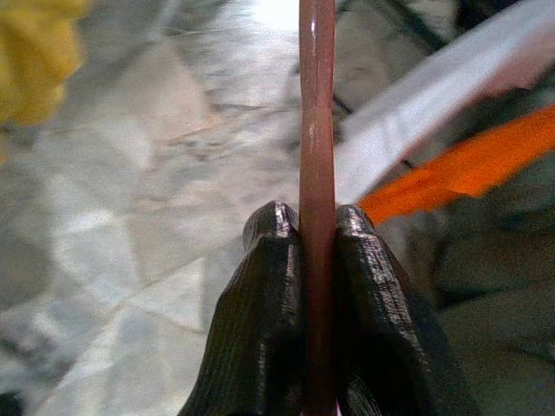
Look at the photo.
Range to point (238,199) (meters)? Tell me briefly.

Close to 0.893 metres.

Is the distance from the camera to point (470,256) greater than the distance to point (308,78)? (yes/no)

yes

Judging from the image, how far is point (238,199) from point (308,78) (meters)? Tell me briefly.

It's about 0.815 metres.

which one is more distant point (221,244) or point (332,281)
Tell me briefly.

That's point (221,244).

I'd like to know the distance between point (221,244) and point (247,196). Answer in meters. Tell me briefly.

About 0.147 metres.

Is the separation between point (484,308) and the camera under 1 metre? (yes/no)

yes

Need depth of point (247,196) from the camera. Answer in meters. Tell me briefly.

I'd estimate 0.908 metres.

